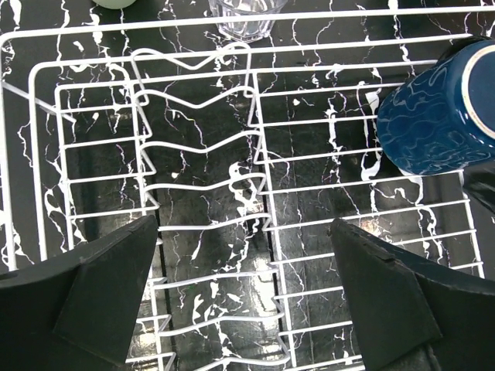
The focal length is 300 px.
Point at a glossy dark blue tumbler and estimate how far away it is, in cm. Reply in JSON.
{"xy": [435, 123], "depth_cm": 21.3}
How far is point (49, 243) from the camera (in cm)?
26.2
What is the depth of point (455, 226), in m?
0.30
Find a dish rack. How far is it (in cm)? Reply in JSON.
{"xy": [129, 80], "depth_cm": 27.5}
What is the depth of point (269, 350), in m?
0.28
